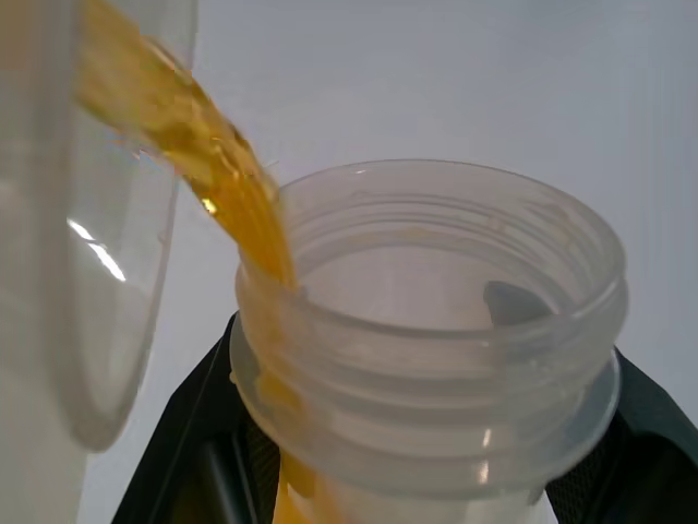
<question>Give the depth of pixel (225,416) relative to the camera.
A: 9 centimeters
B: 4 centimeters
C: 6 centimeters</question>
<answer>C</answer>
<question>Give the depth of pixel (687,431) relative to the camera.
A: 6 centimeters
B: 9 centimeters
C: 21 centimeters
D: 14 centimeters</question>
<answer>A</answer>
<question>Give the depth of pixel (151,445) relative to the camera.
A: 3 centimeters
B: 13 centimeters
C: 29 centimeters
D: 6 centimeters</question>
<answer>D</answer>
<question>Give the depth of pixel (267,427) relative to the camera.
A: 4 centimeters
B: 7 centimeters</question>
<answer>B</answer>
